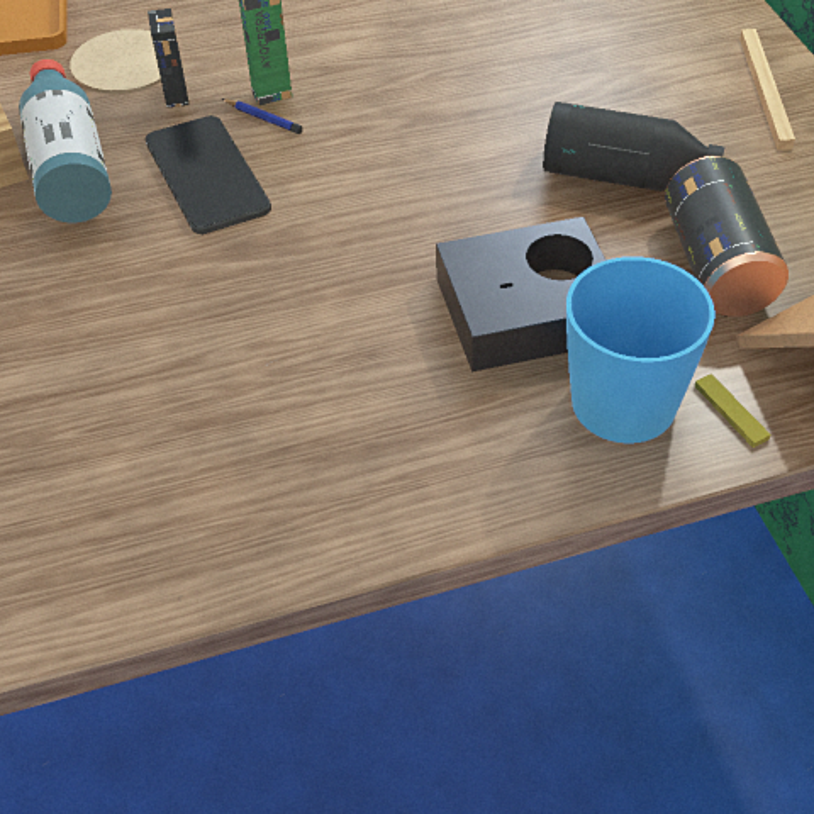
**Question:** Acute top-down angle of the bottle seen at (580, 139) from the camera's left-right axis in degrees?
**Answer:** 16

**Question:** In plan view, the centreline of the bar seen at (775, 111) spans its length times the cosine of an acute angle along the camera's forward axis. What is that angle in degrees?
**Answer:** 1

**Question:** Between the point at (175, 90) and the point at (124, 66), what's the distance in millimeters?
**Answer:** 82

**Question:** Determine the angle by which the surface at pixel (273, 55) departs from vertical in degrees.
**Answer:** 0

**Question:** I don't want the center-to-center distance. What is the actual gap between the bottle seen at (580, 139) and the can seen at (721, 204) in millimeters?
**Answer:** 14

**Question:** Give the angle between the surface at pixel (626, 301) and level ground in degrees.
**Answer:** 84

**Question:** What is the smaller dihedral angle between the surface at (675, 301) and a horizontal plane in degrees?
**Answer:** 84

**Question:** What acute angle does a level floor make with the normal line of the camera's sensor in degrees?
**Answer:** 50

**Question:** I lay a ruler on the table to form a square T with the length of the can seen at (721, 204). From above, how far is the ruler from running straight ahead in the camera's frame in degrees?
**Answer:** 83

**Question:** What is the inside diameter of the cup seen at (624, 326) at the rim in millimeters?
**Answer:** 92

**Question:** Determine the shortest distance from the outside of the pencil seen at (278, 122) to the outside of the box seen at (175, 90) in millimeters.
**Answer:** 29

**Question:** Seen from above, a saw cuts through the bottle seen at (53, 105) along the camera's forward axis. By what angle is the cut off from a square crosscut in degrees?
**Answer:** 72

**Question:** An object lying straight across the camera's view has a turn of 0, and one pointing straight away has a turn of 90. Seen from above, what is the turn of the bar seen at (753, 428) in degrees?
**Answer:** 61

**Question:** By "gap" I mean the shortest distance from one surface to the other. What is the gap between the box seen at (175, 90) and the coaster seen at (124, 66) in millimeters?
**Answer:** 5

